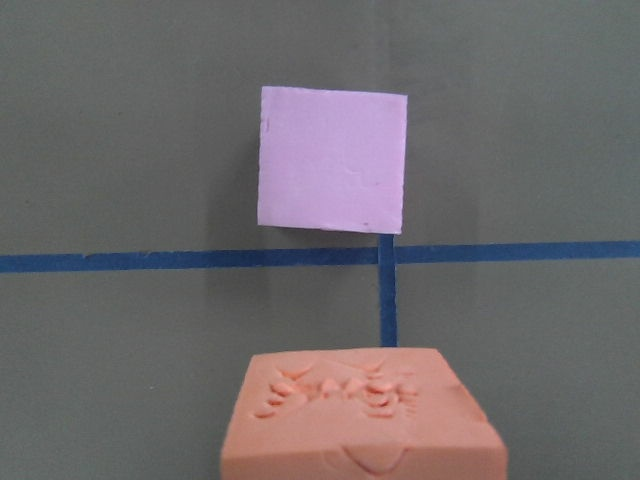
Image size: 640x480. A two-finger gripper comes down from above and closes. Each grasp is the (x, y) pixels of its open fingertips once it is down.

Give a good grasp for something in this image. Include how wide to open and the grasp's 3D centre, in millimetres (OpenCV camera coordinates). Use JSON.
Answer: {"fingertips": [[241, 165], [414, 171]], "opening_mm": 85, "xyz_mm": [4, -36, 227]}

